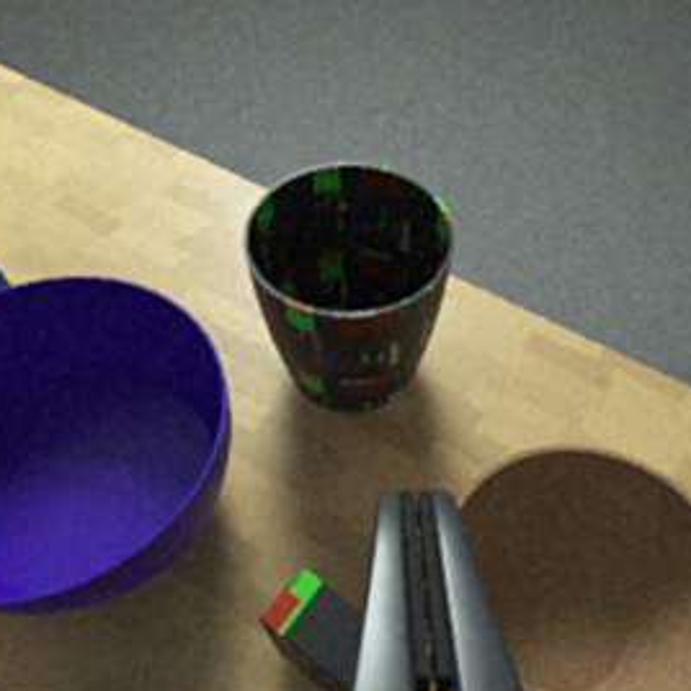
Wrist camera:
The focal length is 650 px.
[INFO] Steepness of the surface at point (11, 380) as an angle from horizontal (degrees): 71
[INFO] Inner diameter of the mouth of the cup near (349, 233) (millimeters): 92
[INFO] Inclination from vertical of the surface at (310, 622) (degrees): 90
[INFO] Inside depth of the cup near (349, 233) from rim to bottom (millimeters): 94
